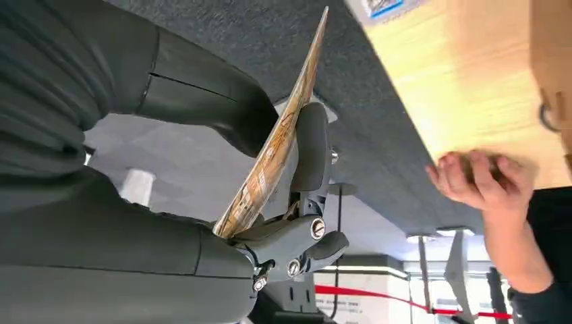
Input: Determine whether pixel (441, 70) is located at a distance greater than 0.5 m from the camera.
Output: No.
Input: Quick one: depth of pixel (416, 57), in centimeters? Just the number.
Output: 26
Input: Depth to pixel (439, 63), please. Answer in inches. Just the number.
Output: 11
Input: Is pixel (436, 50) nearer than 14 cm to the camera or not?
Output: No.
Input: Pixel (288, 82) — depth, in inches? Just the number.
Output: 56
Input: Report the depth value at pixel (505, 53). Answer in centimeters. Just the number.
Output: 25
